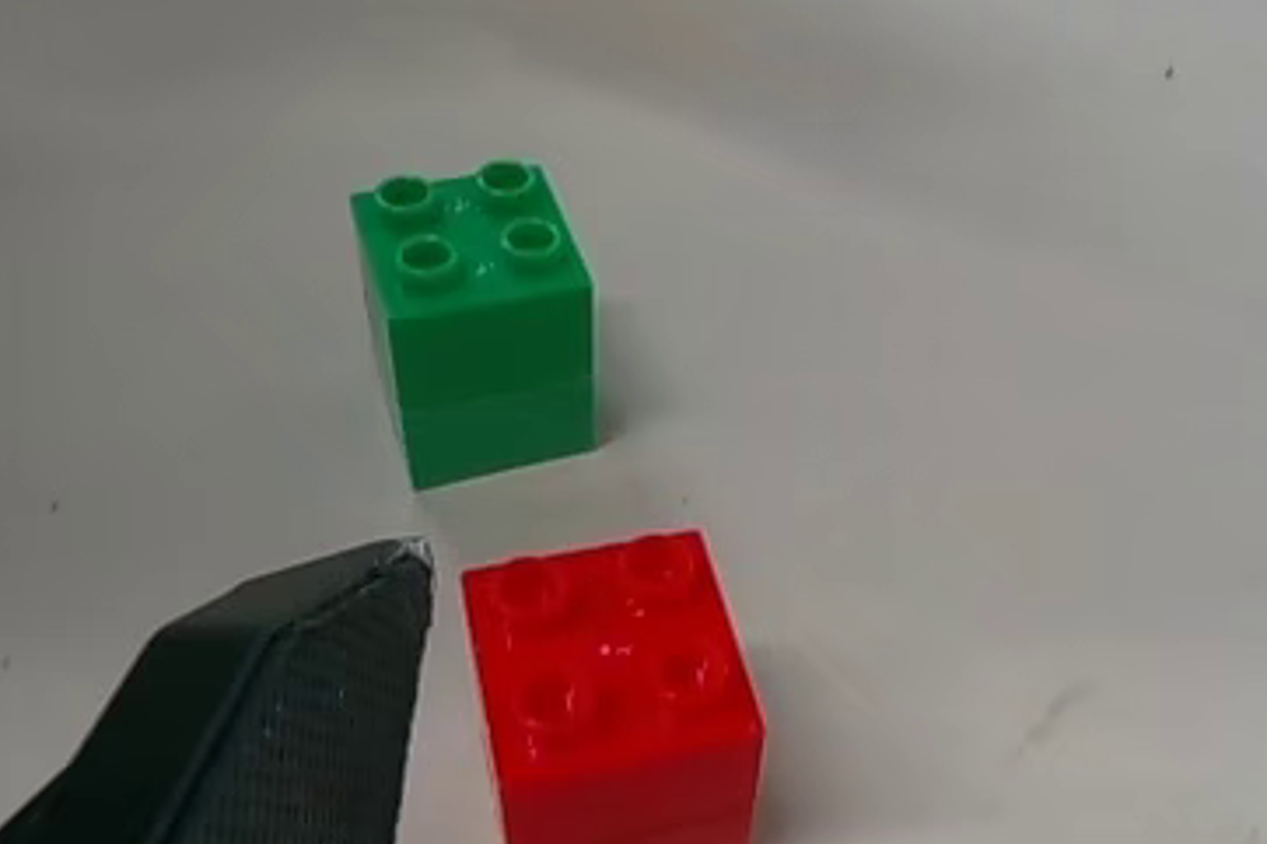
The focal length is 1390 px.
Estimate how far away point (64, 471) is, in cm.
20.7
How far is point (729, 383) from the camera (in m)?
0.232
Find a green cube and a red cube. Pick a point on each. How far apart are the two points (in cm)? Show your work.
Green cube: pixel (481, 288), depth ≈ 19.0 cm
Red cube: pixel (610, 674), depth ≈ 15.1 cm
Offset in the image plane ≈ 5.1 cm
Depth offset = 19.0 − 15.1 = 3.9 cm
Total distance = √(offset in the image plane² + depth offset²) = √(5.1² + 3.9²) = 6.4 cm
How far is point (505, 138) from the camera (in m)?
0.270
